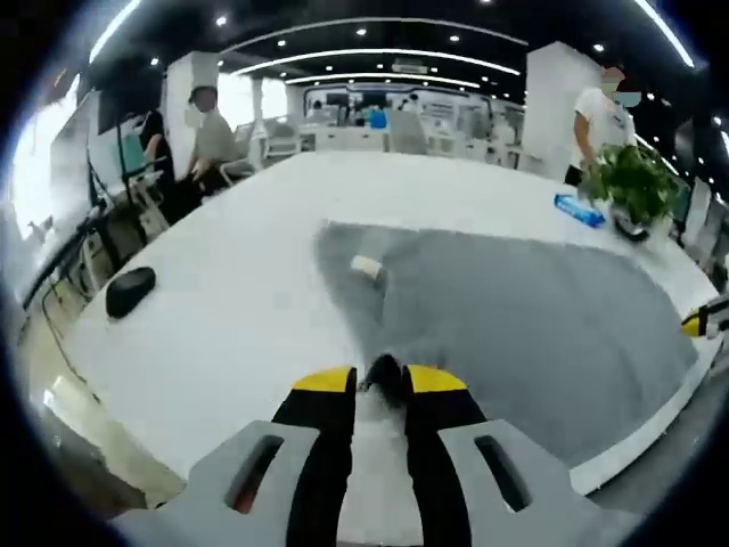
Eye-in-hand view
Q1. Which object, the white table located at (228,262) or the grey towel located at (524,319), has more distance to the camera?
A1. the white table

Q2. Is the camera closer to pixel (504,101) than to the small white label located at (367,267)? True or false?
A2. false

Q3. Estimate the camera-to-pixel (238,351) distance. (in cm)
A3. 18.1 cm

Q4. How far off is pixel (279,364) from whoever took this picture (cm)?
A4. 17.6 cm

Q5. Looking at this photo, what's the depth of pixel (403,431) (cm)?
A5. 13.5 cm

